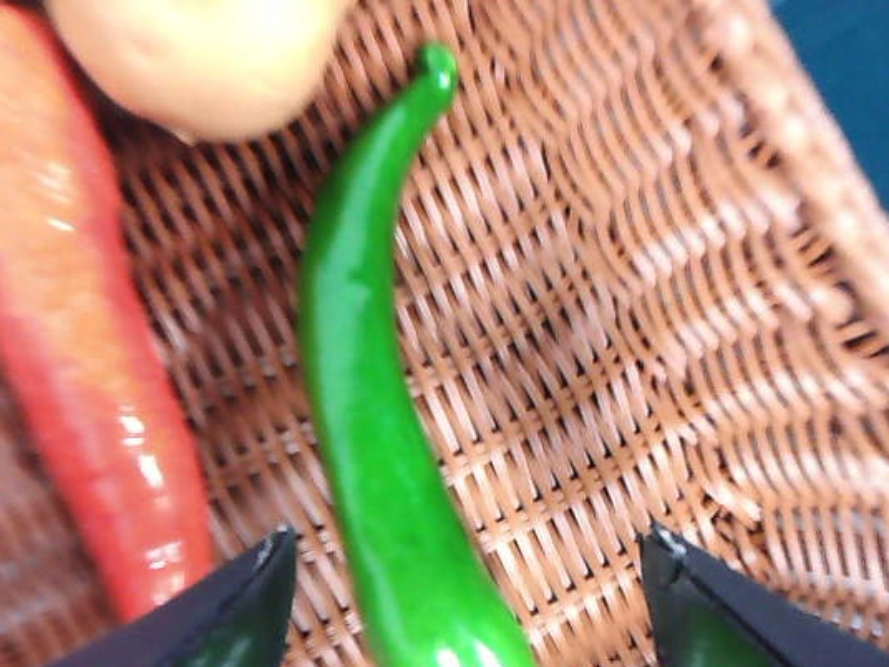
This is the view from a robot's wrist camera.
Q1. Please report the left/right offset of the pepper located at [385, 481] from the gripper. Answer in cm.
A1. Estimate: 1.8 cm left.

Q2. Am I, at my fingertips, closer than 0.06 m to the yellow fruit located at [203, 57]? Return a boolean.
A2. False

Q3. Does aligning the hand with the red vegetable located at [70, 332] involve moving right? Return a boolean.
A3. False

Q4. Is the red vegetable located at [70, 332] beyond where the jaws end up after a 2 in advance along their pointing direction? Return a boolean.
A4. False

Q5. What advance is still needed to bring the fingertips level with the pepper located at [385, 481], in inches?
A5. 1.0 in in the pointing direction.

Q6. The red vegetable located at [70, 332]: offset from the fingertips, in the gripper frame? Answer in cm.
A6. Go 8.1 cm left, 3.1 cm up and 3.2 cm forward.

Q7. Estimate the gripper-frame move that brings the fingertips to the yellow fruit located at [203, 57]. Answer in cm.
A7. In the end effector's own frame, reaching the yellow fruit located at [203, 57] takes a move of 5.3 cm left, 8.3 cm up and 4.9 cm forward.

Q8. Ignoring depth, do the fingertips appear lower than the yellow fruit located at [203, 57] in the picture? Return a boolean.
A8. True.

